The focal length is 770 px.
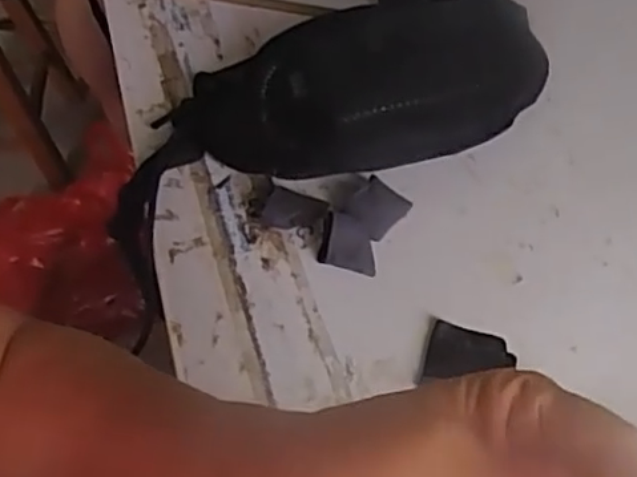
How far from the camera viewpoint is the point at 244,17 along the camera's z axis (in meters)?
0.708

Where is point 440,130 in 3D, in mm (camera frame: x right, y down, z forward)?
(89, -78, 551)

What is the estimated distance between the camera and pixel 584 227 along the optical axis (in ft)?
1.727

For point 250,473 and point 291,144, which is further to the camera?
point 291,144

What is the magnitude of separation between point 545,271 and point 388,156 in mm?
142

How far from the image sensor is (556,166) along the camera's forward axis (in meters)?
0.560

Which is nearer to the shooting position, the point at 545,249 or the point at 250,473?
the point at 250,473

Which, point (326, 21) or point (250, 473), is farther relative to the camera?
point (326, 21)

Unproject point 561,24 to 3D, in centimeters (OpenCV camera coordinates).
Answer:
(24.7, -21.7, 75.7)

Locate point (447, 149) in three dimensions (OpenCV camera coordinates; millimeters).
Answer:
(96, -67, 566)

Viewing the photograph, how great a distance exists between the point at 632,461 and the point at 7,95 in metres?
1.486

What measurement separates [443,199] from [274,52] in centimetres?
18.1

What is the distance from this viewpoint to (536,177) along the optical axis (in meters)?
0.556

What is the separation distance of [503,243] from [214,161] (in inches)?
8.96

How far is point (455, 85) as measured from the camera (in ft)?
1.861

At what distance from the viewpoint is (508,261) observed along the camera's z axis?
52.1cm

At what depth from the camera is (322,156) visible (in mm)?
569

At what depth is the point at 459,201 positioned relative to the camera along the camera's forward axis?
0.556 m

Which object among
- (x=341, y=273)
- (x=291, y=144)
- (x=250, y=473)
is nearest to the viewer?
(x=250, y=473)

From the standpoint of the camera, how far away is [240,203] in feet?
1.862

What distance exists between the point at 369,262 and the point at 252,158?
0.457 feet

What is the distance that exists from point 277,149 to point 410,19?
0.145 m

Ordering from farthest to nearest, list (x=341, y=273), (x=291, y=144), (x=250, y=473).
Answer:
(x=291, y=144)
(x=341, y=273)
(x=250, y=473)
